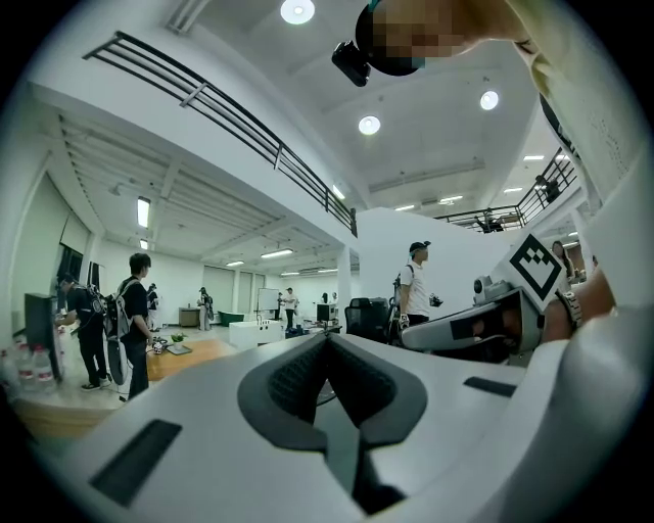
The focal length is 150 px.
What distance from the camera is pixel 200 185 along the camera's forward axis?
1.698 m
